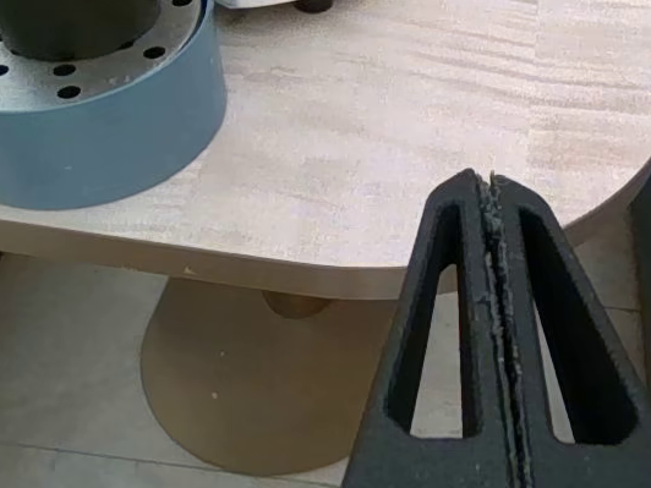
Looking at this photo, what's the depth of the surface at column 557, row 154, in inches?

12.8 in.

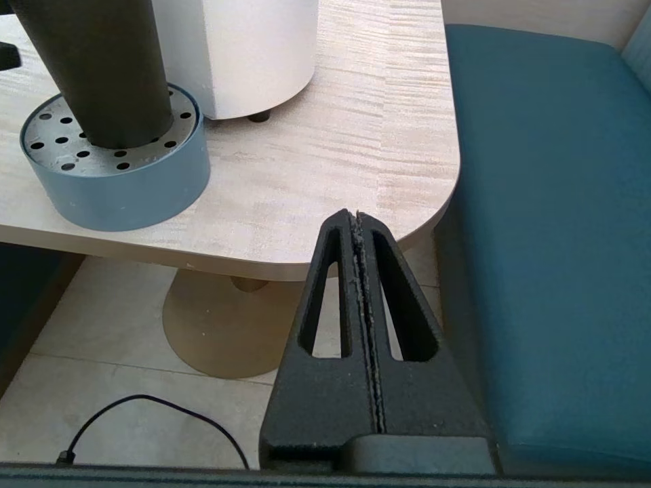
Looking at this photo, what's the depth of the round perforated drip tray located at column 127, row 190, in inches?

11.0 in.

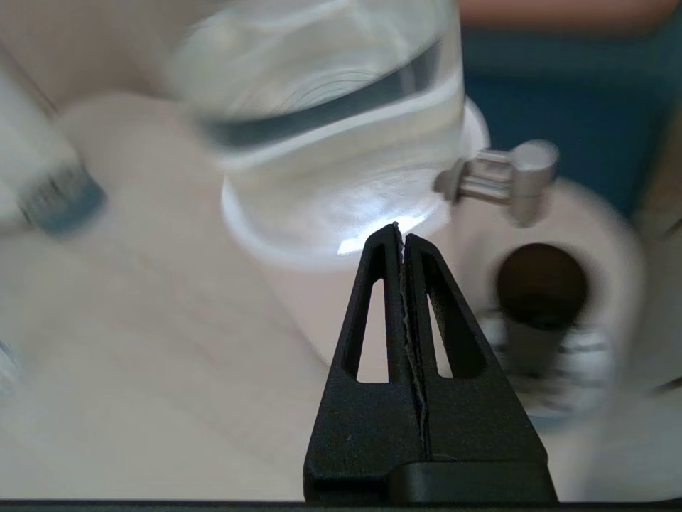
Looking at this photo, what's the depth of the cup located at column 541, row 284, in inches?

14.4 in.

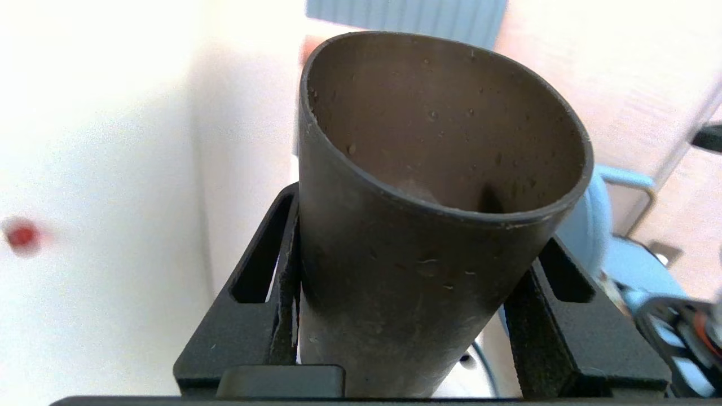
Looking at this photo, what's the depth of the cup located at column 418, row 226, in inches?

2.5 in.

